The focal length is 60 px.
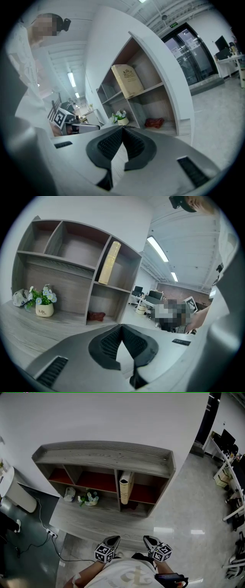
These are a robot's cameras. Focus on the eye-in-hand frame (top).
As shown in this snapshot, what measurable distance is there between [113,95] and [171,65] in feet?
2.024

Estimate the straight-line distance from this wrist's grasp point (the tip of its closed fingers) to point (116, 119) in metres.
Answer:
0.536

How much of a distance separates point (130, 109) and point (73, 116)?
0.523 m

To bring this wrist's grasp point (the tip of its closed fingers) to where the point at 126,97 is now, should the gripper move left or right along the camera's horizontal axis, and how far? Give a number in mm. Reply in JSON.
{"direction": "right", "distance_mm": 28}

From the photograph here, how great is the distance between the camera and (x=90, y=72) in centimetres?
136.6

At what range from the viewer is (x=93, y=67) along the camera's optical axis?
106.4 centimetres

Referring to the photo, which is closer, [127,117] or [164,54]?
[164,54]

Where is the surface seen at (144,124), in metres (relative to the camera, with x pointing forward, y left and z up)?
(0.426, -0.173, -0.220)

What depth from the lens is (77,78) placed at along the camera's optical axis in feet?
7.739

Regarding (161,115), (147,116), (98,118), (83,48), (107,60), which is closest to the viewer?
(161,115)

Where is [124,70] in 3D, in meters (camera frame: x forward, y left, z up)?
(0.369, -0.016, 0.178)

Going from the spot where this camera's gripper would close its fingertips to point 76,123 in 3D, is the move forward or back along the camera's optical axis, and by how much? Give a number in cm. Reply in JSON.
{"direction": "forward", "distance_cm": 6.8}

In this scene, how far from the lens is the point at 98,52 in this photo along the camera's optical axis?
0.752 meters

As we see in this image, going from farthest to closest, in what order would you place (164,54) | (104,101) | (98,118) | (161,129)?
(98,118), (104,101), (161,129), (164,54)

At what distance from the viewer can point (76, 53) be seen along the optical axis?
1278 mm

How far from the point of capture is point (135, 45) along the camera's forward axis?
0.911 ft

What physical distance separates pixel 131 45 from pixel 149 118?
1.802ft

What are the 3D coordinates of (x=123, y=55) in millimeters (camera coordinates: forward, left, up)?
(344, -3, 281)

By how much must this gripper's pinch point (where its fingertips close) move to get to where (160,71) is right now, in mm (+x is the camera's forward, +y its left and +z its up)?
(92, -159, 158)

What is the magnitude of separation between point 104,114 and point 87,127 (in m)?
1.448

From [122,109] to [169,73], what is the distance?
0.610 metres

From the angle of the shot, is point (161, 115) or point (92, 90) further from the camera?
point (92, 90)

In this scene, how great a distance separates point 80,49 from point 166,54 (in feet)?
7.221

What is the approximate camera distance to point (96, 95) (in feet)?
4.804

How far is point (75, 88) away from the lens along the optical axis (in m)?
2.839

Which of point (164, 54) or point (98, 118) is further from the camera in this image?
point (98, 118)

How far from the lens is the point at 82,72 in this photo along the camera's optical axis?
7.267 feet
